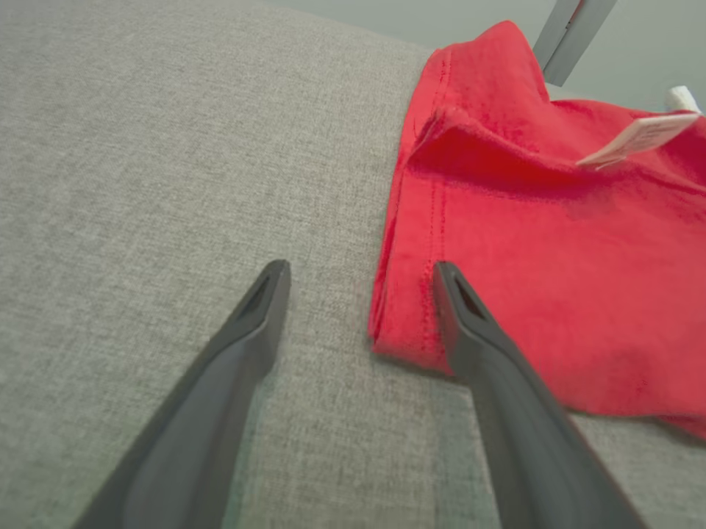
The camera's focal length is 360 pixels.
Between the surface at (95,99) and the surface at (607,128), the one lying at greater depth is the surface at (607,128).
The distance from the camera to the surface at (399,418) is 0.096 m.
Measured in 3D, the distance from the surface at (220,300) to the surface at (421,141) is 0.097 m.
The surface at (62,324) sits 0.092 m from the camera.
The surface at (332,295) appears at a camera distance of 0.112 m.
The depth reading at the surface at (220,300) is 0.105 m.
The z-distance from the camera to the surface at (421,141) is 0.142 m.
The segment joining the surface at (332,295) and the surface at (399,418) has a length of 0.040 m.
